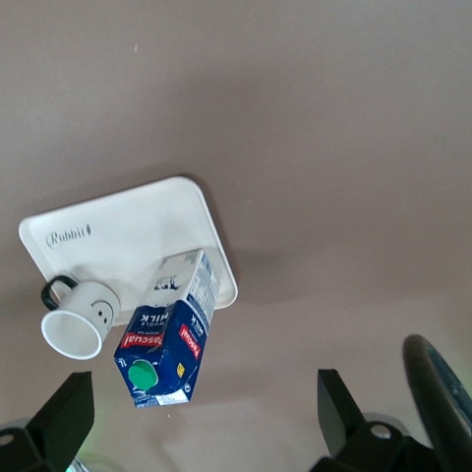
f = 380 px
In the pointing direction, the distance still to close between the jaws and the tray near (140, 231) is 16 in.
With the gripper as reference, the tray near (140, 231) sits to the left.
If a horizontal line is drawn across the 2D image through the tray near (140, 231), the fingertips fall below it.
